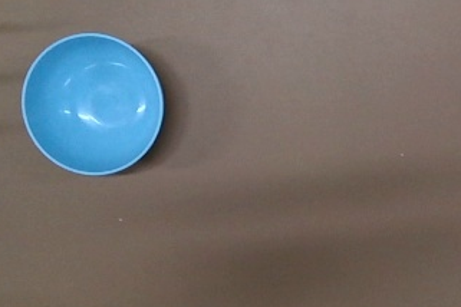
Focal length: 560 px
Considering the gripper fingers open to 6 cm, is the blue bowl at (91, 91) narrow enough to fit between them? No
Would the blue bowl at (91, 91) have to shift to the right or to the left to be centred horizontally in the shot? right
